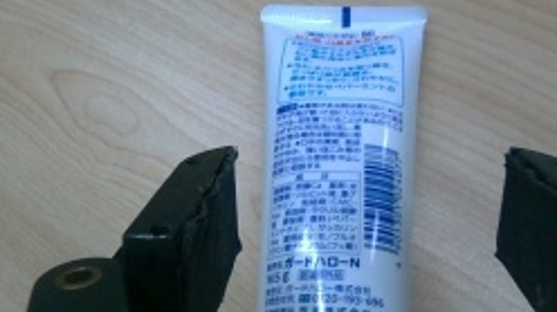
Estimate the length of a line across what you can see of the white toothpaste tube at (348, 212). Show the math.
True span ≈ 4.1 cm
Opposite edges: (265, 211), (408, 214)
Apparent span = √((408 - 265)² + (214 - 211)²) = 143 px
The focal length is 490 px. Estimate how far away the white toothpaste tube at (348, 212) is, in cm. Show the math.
Distance = focal length · true span / apparent span = 490 · 4.1 / 143 = 14.0 cm
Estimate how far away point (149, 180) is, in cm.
17.1
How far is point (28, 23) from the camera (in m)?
0.199
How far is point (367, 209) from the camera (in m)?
0.132
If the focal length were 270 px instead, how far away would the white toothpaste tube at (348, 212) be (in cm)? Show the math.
Distance = focal length · true span / apparent span = 270 · 4.1 / 143 = 7.7 cm
